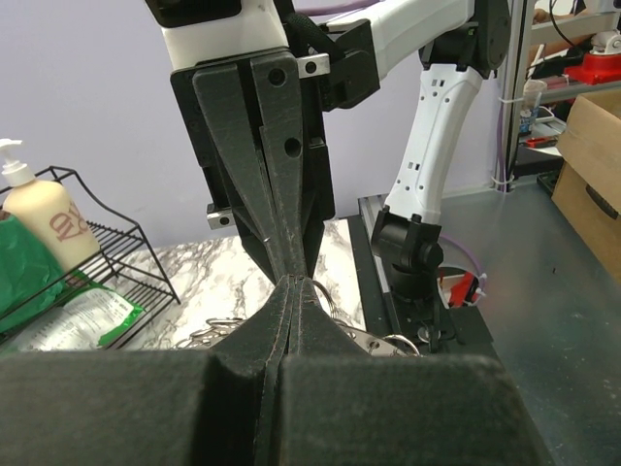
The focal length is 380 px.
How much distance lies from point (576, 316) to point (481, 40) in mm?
376

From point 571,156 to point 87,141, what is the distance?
2.856 ft

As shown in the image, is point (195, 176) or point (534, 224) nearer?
point (534, 224)

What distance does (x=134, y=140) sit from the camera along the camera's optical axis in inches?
29.38

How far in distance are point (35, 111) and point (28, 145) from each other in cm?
7.7

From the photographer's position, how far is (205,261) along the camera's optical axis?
76.0 cm

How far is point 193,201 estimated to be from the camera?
0.82 metres

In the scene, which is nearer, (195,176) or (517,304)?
(517,304)

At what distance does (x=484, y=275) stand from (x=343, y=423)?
615 mm

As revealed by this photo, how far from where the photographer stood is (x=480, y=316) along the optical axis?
531mm

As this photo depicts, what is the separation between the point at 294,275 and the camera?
17.2 cm

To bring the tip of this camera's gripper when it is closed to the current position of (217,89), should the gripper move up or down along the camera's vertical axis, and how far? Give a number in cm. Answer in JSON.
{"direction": "up", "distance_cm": 8.7}

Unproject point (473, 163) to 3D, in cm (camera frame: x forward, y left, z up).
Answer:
(78.5, -33.4, 15.4)

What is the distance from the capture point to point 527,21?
0.61 meters

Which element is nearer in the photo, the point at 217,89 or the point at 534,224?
the point at 217,89

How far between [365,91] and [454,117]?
0.649ft

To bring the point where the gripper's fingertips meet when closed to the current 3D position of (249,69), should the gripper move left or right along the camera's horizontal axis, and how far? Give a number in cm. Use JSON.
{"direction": "left", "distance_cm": 2.4}

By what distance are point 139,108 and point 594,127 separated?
0.76 m

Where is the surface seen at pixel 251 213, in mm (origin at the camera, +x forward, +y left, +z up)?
(181, 29, 12)

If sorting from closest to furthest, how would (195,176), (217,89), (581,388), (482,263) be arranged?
(217,89) < (581,388) < (482,263) < (195,176)

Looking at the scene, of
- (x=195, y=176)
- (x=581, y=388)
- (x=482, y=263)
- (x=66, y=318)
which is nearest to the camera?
(x=581, y=388)

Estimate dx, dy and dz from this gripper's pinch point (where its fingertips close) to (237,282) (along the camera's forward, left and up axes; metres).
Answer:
(0.539, 0.131, -0.063)

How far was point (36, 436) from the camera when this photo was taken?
0.03 m

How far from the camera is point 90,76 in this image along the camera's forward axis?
678 millimetres

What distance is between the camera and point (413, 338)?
51.9 centimetres

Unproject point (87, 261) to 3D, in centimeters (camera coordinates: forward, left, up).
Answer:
(52.3, 31.3, -3.3)

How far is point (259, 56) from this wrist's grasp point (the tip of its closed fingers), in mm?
111
